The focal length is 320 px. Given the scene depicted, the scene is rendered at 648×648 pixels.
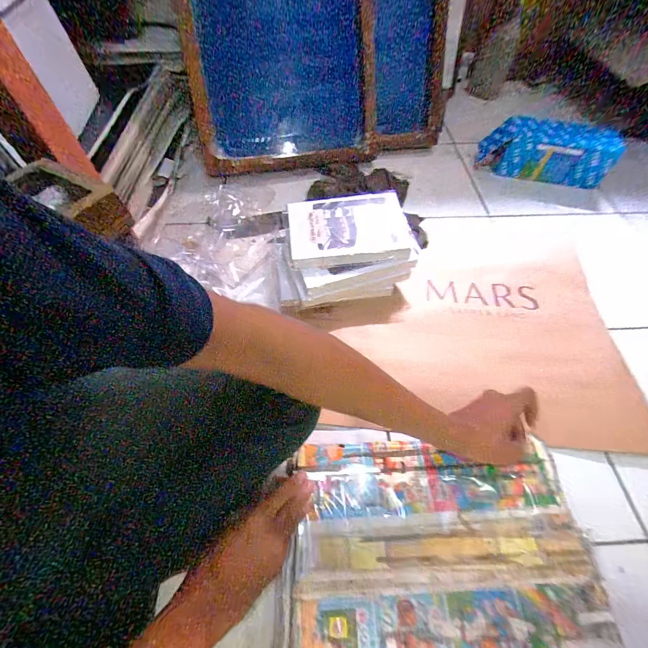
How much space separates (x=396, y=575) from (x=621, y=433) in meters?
0.367

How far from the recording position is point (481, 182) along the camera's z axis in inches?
28.62

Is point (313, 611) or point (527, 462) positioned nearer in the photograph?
point (313, 611)

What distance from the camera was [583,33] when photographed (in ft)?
1.777

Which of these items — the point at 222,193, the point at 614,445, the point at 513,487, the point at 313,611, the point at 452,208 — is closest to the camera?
the point at 313,611

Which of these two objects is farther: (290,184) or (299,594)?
(290,184)

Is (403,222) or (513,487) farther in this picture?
(403,222)

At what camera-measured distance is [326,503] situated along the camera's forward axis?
373mm

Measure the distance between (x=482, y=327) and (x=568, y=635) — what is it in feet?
1.230

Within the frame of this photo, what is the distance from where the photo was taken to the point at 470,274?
615mm

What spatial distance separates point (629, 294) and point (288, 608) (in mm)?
926

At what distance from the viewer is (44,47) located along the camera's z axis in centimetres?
61.0

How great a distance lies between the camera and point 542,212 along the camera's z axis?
709mm

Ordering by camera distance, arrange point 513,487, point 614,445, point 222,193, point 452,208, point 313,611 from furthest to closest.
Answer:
point 452,208 > point 222,193 > point 614,445 > point 513,487 > point 313,611

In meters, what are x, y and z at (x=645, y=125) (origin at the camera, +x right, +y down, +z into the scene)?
(0.657, -0.405, 0.654)

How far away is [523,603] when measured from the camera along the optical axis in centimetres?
32.7

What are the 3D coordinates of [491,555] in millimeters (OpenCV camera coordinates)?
(184, 254, 351)

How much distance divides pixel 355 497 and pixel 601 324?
18.98 inches

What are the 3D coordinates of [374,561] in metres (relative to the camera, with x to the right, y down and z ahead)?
(0.055, 0.256, 0.345)

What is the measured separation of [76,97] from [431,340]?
88.8 cm

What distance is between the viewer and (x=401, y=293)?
1.859 ft

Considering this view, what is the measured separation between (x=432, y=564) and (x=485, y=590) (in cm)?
5.6

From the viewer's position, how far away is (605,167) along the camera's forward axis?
2.317ft
